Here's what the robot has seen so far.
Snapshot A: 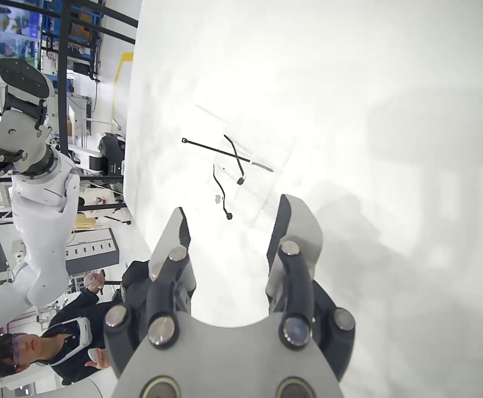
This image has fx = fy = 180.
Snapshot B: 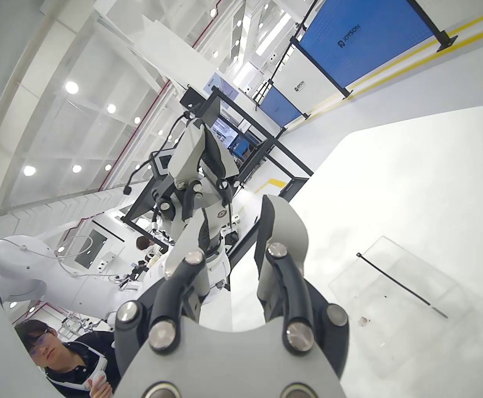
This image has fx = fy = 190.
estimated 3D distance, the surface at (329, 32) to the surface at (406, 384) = 331.5cm
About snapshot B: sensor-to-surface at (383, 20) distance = 180.5cm
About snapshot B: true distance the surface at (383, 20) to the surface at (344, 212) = 277.2cm
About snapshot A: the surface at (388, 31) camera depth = 9.7cm
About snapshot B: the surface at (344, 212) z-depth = 36.6cm
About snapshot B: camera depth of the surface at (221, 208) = 19.9cm
